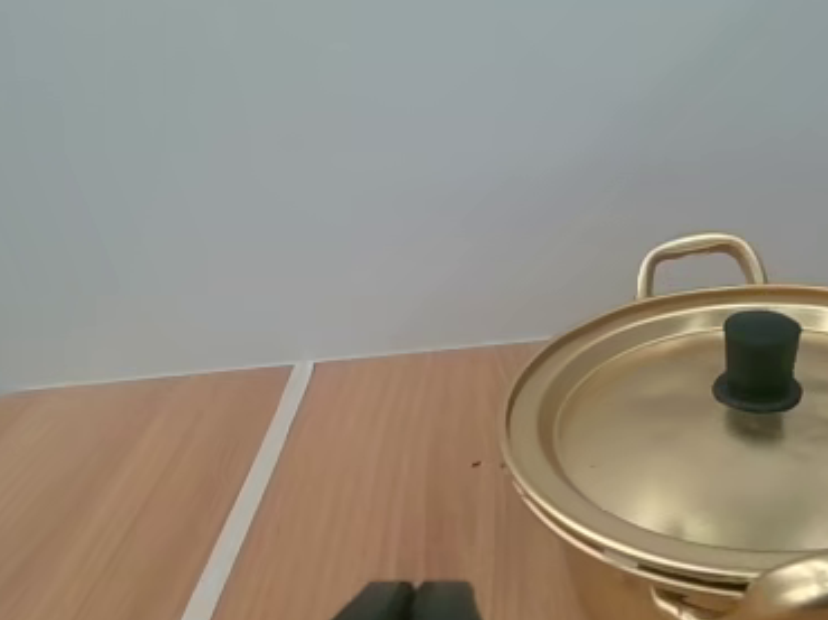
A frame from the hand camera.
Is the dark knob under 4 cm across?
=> yep
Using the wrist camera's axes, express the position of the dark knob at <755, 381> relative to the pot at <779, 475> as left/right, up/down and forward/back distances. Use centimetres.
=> 0.1 to the left, 2.7 up and 2.1 forward
